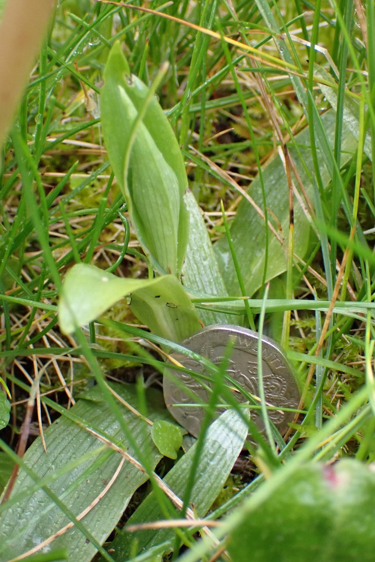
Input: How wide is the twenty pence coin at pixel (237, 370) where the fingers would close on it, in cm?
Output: 2.2cm
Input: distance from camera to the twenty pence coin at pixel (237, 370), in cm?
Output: 11.9cm
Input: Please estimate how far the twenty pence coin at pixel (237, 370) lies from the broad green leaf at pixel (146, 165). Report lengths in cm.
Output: 3.8cm
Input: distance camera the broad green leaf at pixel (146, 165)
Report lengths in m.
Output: 0.104m
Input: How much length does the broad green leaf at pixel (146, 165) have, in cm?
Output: 3.5cm
